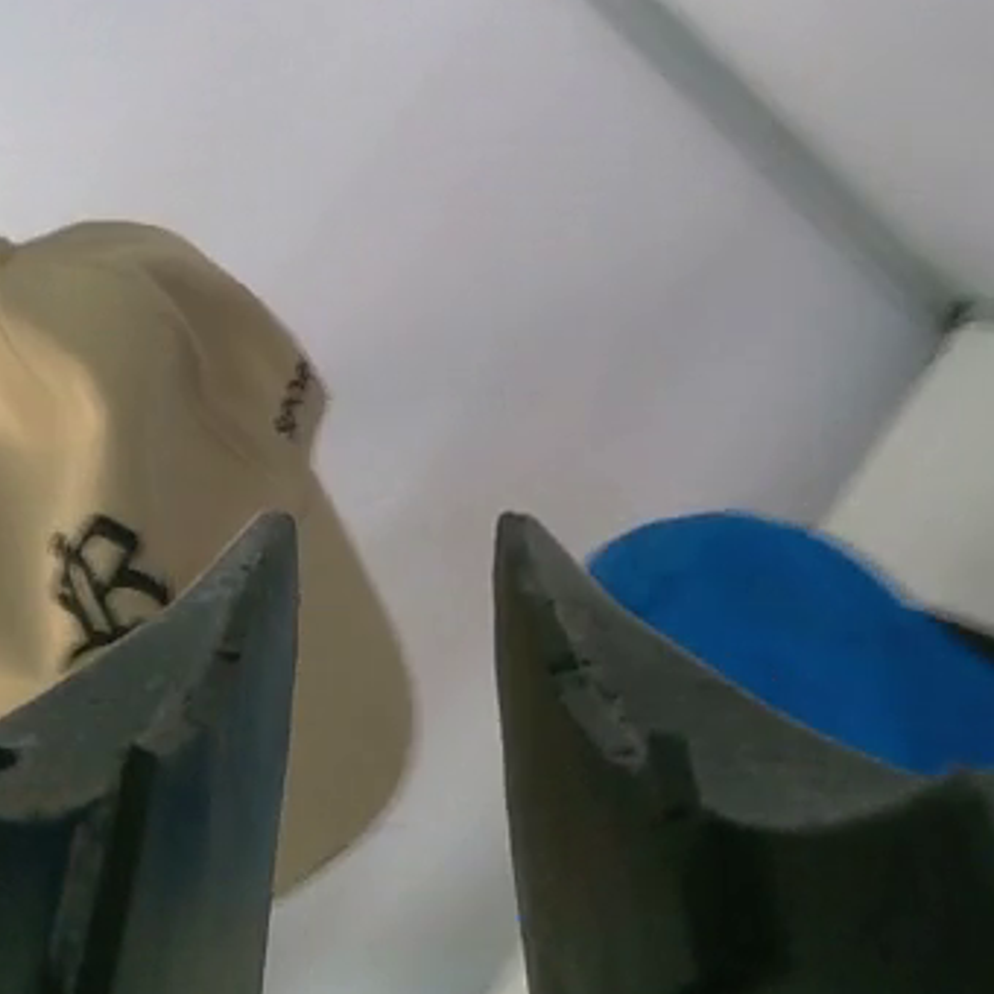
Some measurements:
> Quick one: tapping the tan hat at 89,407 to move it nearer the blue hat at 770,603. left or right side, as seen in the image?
left
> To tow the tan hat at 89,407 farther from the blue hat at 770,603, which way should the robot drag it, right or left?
left
